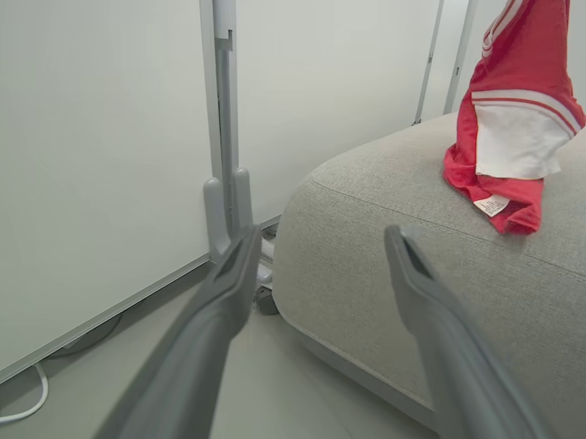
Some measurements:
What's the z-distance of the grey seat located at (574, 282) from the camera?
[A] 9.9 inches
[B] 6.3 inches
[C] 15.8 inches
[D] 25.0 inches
[A]
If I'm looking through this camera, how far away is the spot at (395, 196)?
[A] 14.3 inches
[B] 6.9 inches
[A]
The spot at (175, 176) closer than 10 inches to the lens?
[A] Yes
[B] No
[B]
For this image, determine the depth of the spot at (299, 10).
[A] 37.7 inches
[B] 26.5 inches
[B]
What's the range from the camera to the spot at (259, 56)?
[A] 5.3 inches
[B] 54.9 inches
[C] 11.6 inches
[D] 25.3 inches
[D]
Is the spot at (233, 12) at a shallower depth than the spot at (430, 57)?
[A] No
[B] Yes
[B]
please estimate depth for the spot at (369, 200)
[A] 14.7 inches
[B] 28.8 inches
[A]
